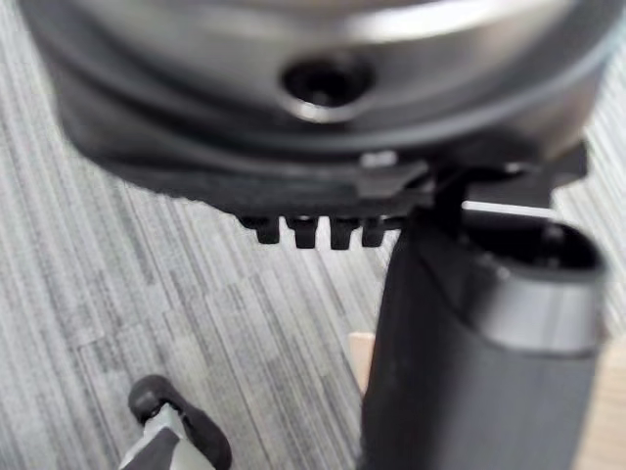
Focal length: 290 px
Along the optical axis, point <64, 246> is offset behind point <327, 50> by 418 mm.
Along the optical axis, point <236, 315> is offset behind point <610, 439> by 351 mm.
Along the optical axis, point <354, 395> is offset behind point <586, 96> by 540 mm.
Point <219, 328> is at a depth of 518 mm.
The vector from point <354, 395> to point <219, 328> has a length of 294 mm.
